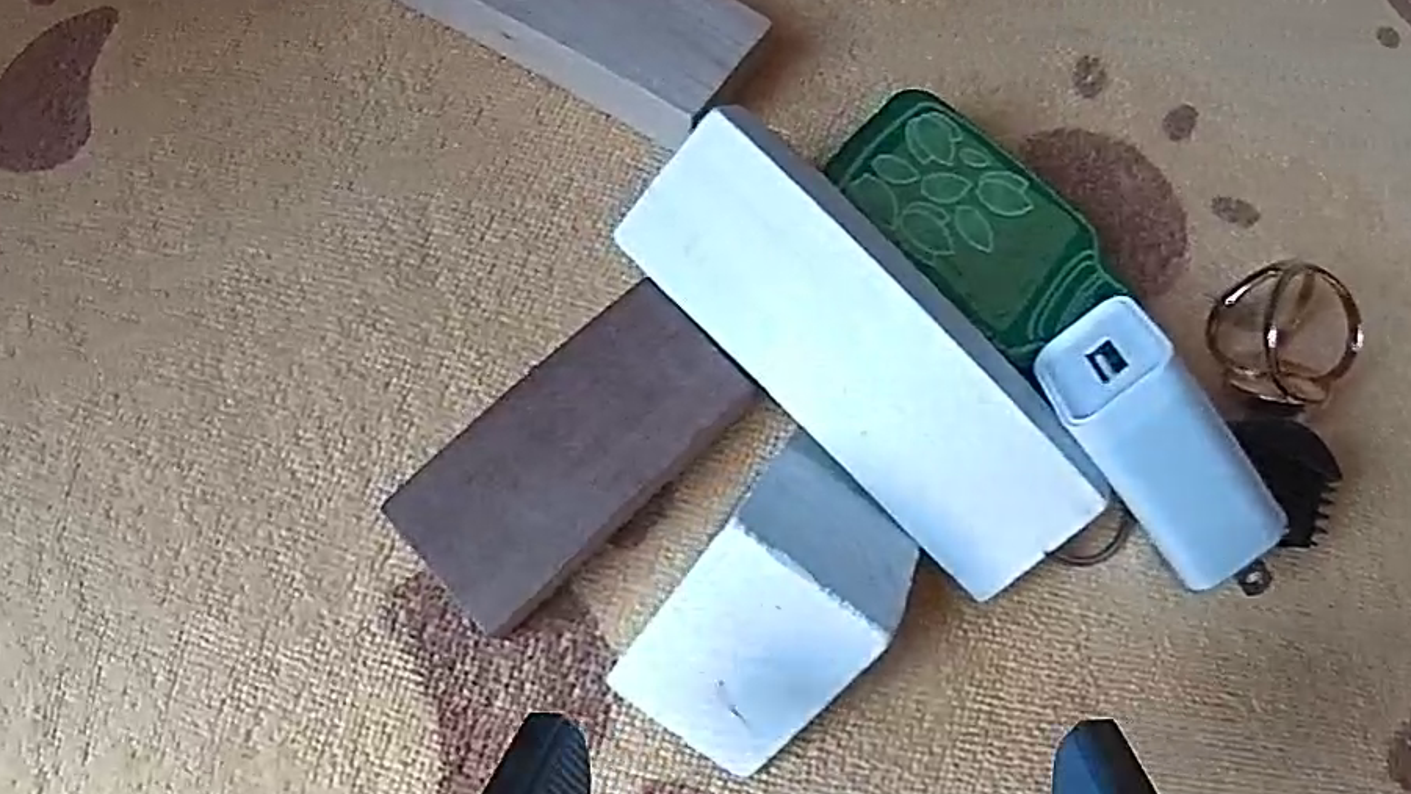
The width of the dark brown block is 1.1 inches.
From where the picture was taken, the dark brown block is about 5.8 inches away.
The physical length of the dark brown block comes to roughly 2.3 inches.
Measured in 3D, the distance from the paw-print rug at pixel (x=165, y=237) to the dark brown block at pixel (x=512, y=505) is 3.7 inches.
